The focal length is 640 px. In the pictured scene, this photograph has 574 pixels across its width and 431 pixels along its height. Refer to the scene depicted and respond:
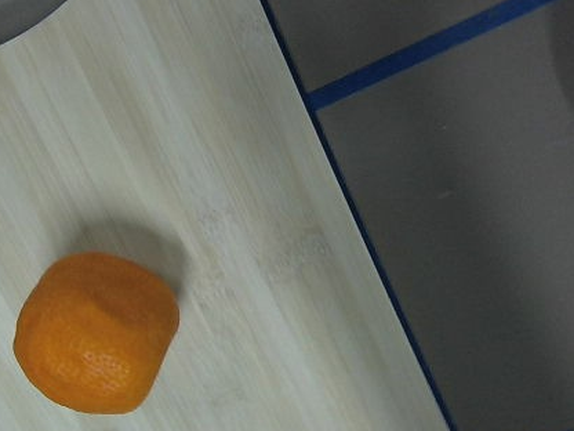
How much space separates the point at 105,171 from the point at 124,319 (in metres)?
0.072

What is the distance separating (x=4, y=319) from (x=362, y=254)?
0.564ft

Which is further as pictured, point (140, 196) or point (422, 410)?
point (422, 410)

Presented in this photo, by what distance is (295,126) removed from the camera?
0.278 meters

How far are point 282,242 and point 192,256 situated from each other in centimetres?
4.2

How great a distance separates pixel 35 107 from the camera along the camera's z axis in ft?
0.888

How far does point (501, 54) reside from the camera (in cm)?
28.2

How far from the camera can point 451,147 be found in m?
0.292

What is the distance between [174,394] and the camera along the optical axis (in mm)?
311

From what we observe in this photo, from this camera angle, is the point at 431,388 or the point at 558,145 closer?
the point at 558,145

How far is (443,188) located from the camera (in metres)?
0.297

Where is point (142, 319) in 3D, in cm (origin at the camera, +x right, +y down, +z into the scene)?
(-5.7, 4.1, 24.8)

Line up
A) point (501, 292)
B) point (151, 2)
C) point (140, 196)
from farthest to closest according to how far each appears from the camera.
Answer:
point (501, 292) → point (140, 196) → point (151, 2)

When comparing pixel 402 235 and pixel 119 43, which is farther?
pixel 402 235

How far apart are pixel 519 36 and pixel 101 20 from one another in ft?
0.579

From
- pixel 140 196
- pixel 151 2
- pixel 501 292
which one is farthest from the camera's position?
pixel 501 292

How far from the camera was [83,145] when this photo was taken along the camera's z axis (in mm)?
276

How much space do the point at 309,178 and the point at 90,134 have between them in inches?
3.86

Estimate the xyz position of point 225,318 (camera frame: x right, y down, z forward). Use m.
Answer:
(-0.029, 0.049, 0.301)

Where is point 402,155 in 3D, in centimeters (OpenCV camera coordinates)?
(5.1, -2.7, 29.1)

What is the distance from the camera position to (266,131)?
27.8 centimetres

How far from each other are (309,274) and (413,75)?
0.099m

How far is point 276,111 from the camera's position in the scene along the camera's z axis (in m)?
0.276
